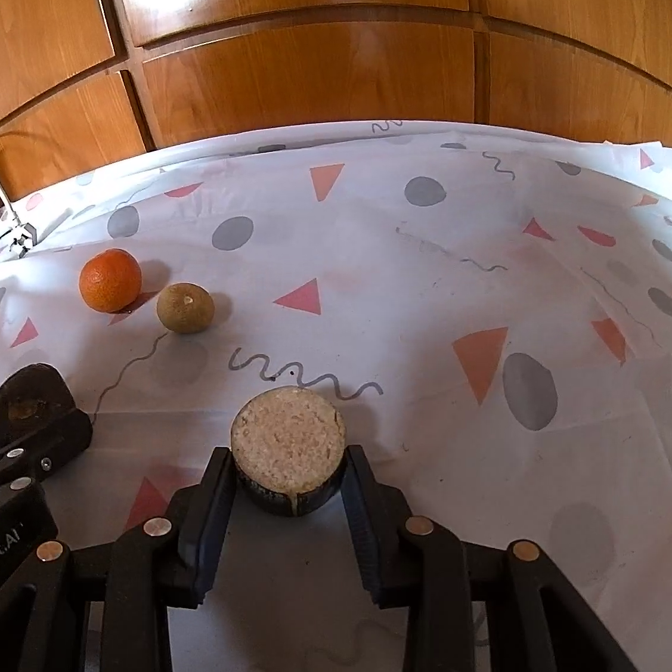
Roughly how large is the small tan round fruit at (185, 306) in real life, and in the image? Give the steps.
Real size ≈ 2.5 cm
Edge pixels: (185, 282), (185, 333)
Size in pixels = 333 - 282 = 51 px
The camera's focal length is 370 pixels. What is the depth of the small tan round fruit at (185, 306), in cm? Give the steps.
Distance = focal length * real size / size in pixels = 370 * 2.5 / 51 = 18.1 cm
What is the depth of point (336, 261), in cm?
20.1
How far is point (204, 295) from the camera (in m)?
0.176
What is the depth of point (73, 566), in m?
0.064
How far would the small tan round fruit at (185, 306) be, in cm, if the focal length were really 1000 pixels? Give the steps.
Distance = focal length * real size / size in pixels = 1000 * 2.5 / 51 = 49.0 cm
